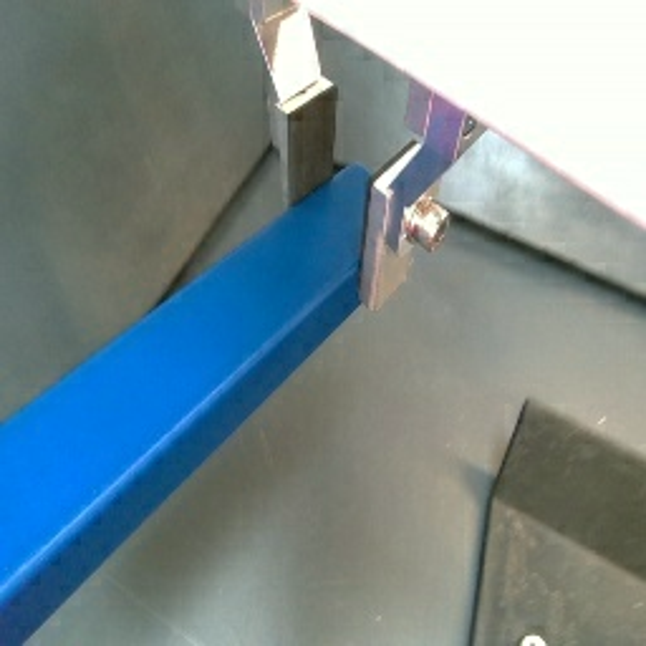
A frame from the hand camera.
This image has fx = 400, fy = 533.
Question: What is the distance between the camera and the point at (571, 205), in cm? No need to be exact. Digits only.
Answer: 27

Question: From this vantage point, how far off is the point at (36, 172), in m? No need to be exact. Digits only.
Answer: 0.20

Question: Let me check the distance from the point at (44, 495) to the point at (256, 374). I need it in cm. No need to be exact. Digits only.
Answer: 6

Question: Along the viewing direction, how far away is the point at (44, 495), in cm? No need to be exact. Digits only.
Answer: 10

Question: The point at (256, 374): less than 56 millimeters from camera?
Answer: No

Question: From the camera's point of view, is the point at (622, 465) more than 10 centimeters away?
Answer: Yes

